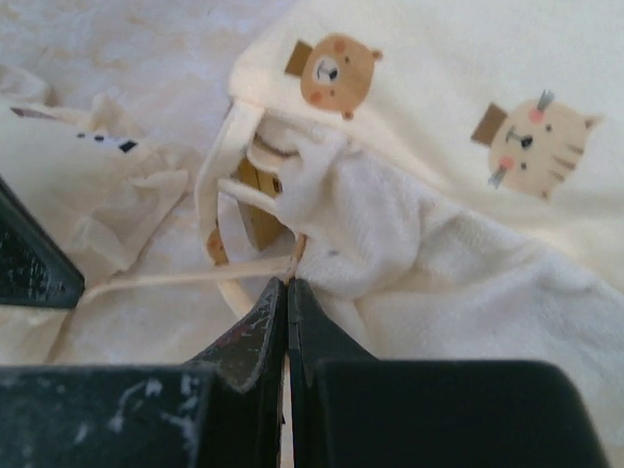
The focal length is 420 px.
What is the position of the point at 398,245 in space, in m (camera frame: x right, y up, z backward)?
(0.028, -0.004, -0.138)

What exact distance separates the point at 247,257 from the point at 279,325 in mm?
168

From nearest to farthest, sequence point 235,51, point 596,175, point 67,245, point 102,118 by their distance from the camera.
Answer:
point 596,175, point 67,245, point 102,118, point 235,51

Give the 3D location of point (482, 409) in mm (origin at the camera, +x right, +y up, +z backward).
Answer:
(13, -13, -33)

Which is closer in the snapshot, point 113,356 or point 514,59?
point 514,59

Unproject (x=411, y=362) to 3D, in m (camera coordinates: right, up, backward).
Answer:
(0.008, -0.011, -0.035)

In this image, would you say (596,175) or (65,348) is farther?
(65,348)

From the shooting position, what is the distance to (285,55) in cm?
14.0

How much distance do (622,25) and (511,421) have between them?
0.13 m

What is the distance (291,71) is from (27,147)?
0.19 metres

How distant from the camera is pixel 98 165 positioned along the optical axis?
24.3 centimetres

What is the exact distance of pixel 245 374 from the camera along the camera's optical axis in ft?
0.23

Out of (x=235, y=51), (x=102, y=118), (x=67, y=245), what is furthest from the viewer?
(x=235, y=51)

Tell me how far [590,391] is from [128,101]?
34.4cm

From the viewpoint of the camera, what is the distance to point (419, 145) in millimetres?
136

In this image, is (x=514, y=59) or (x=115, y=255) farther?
(x=115, y=255)

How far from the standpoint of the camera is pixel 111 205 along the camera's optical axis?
9.74 inches

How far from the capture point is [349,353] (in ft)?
0.28

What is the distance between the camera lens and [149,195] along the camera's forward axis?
261 millimetres

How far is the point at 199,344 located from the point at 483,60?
0.20m

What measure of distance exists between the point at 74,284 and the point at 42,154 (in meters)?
0.11

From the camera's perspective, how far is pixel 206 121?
12.64 inches

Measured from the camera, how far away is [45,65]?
354mm
